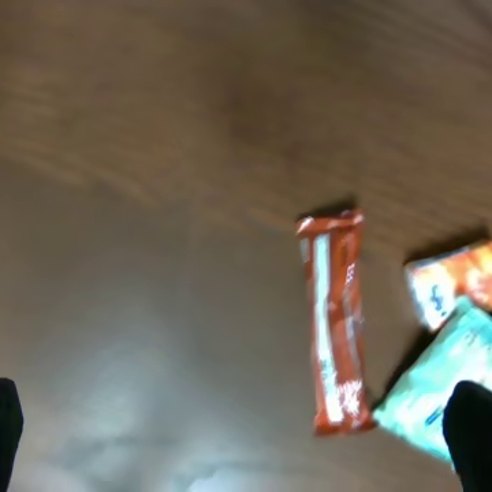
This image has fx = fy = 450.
- Still short of the brown-orange snack bar at (334,321) after the jaws advance 0.4 m straight ahead?
- nope
- Looking down the gripper's axis, how far ahead of the tips is the teal packet at (461,353) (meters)?
- 0.192 m
- Advance the TCP 0.52 m along its approach direction: would it remain short of the small orange packet at (461,278)?
- nope
- What is the lateral distance, with direction, from the gripper tips to the small orange packet at (461,278) (meters)?
- 0.181 m to the right
- How far laterally do the gripper fingers have to travel to be aligned with the brown-orange snack bar at (334,321) (meters)?
- 0.083 m to the right
- Operator question: is the teal packet at (461,353) on the right of the gripper?
- yep
